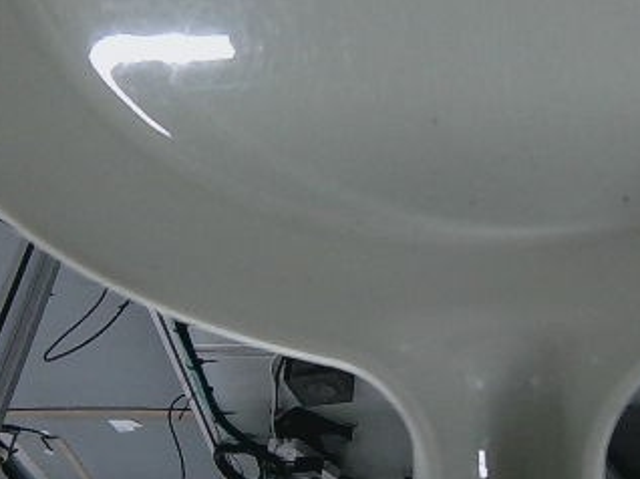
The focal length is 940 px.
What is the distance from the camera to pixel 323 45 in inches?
8.01

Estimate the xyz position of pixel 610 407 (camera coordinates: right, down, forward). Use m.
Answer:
(0.045, 0.026, 0.140)

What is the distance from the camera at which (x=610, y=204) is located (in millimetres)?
194

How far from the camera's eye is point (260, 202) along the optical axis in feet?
0.653

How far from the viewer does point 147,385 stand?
2.189 m

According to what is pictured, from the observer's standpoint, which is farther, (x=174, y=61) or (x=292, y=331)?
(x=174, y=61)

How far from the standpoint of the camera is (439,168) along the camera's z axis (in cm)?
20.0

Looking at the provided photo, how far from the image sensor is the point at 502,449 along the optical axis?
13.8cm

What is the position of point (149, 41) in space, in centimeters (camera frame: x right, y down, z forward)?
(-3.4, -4.0, 20.3)

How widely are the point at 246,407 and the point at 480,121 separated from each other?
1.939 metres

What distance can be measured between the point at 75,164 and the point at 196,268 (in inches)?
1.23

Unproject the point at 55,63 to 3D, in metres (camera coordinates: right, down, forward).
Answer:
(-0.051, -0.034, 0.194)

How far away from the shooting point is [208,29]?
204 millimetres

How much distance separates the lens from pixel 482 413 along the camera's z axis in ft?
0.467

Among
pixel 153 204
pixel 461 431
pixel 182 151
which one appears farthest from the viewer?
pixel 182 151

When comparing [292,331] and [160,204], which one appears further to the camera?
[160,204]

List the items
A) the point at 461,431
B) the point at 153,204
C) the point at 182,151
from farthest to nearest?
the point at 182,151 → the point at 153,204 → the point at 461,431

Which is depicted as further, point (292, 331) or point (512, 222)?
point (512, 222)

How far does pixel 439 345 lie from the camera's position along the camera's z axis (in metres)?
0.152

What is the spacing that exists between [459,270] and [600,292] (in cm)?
2.9

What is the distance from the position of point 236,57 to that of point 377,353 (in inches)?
3.23

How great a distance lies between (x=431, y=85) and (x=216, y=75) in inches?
1.78

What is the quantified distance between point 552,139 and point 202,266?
80 mm
